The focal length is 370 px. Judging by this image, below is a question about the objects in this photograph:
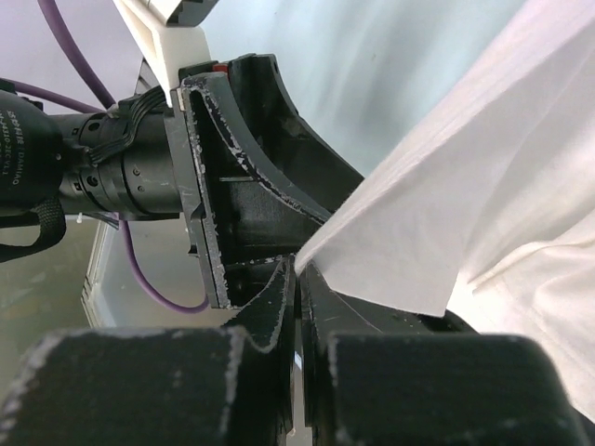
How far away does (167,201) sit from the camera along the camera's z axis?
0.193m

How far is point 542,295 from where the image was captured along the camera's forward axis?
0.649 ft

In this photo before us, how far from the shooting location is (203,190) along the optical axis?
15.0cm

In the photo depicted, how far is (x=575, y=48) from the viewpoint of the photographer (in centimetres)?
18.3

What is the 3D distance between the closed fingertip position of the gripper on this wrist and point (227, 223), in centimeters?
3.9

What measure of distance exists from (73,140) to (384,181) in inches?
6.15

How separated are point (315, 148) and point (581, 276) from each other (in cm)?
16.6

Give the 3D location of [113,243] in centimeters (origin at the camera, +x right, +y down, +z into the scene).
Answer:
(-36.5, 3.5, 70.1)

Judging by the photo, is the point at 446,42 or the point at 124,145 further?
the point at 446,42

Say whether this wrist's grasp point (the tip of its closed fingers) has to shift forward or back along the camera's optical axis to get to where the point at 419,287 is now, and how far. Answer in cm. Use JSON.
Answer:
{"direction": "forward", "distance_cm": 4.4}

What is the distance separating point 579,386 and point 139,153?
0.261m

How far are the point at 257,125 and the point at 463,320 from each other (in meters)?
0.191

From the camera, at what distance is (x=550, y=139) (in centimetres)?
19.9

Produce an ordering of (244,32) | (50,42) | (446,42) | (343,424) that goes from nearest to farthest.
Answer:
(343,424) → (446,42) → (244,32) → (50,42)

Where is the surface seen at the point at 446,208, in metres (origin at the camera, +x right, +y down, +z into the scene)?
(0.078, -0.009, 0.195)

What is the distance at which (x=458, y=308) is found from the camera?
23.9 cm

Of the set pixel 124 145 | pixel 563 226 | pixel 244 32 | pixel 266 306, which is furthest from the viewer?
pixel 244 32

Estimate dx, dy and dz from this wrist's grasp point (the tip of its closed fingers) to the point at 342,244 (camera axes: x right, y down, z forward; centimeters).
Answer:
(1.9, -0.9, 0.6)

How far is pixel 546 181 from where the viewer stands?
0.205 meters

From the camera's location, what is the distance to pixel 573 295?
19.0 cm

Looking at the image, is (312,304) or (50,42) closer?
(312,304)

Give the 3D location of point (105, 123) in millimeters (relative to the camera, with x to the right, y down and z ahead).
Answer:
(-103, -54, 190)

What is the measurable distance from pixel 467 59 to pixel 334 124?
0.116 meters

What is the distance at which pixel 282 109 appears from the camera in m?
0.231

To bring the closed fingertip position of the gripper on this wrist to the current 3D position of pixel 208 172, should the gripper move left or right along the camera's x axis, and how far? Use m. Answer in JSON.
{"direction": "left", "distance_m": 0.037}

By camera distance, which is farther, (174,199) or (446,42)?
(446,42)

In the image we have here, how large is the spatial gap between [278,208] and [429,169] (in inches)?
2.99
